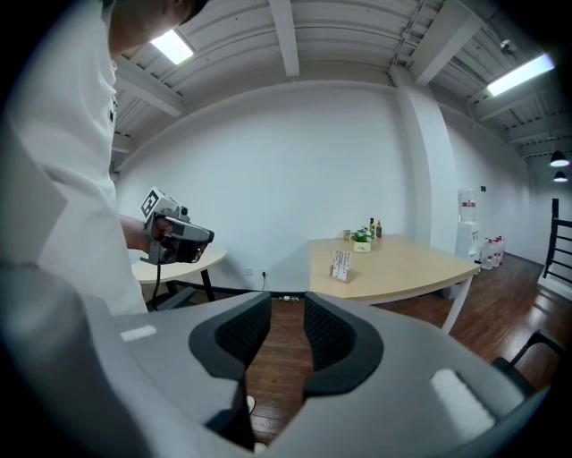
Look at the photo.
camera-to-surface at 287,149 distance (metres)	1.34
depth of the surface at 239,120 (metres)	1.36
the surface at 246,231 z-depth (metres)	1.52
camera-nearest of the surface at 240,178 and the surface at 370,219	surface at 370,219
